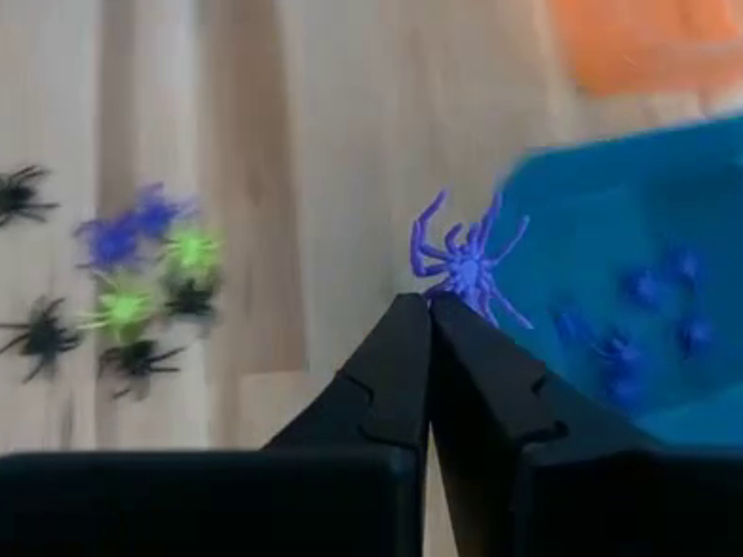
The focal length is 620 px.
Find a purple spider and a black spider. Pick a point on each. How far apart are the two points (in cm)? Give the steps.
Purple spider: at (111, 234), depth ~ 26.9 cm
Black spider: at (6, 192), depth ~ 26.6 cm
Difference in the image plane ~ 4.8 cm
Depth difference = 26.9 - 26.6 = 0.3 cm
Straight-line distance = sqrt(difference in the image plane**2 + depth difference**2) = sqrt(4.8**2 + 0.3**2) = 4.8 cm
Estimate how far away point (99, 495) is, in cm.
3.5
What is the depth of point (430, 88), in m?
0.314
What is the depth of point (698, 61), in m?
0.295
